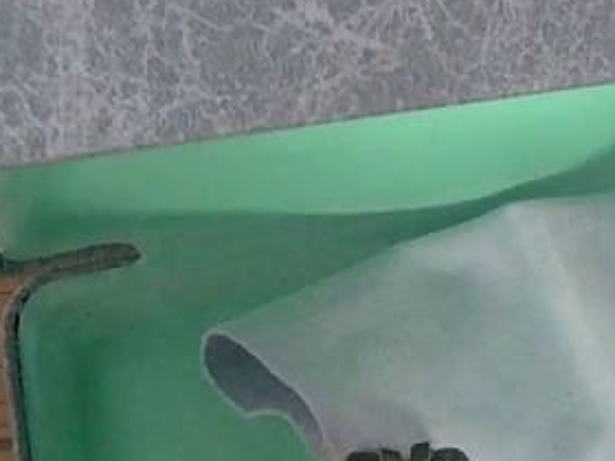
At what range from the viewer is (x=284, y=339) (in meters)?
0.11

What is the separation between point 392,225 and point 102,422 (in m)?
0.06

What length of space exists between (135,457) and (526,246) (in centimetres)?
6.8

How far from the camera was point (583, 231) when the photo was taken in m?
0.13

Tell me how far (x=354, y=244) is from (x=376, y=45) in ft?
0.23

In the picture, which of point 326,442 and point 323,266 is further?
point 323,266

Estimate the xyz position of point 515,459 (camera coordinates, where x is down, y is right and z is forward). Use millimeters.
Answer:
(30, 28, 113)

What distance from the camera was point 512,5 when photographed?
8.0cm

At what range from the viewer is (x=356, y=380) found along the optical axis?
0.355 ft

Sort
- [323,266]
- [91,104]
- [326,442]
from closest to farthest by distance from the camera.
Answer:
[91,104]
[326,442]
[323,266]

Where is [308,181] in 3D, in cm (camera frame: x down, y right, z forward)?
(-0.7, 0.0, 12.2)

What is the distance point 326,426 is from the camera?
0.10 metres

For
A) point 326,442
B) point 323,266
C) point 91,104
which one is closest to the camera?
point 91,104

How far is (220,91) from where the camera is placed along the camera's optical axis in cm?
7.2

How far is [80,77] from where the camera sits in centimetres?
7.0

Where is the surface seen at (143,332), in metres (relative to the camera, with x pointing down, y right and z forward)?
(0.016, -0.025, 0.139)

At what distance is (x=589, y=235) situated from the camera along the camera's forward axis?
0.421 feet

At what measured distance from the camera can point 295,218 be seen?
5.35 inches

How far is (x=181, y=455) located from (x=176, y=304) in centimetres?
2.3

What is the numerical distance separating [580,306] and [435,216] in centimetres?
3.1

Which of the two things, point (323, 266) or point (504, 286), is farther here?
point (323, 266)

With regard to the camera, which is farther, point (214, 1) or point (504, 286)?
point (504, 286)

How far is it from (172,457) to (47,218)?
0.151 ft
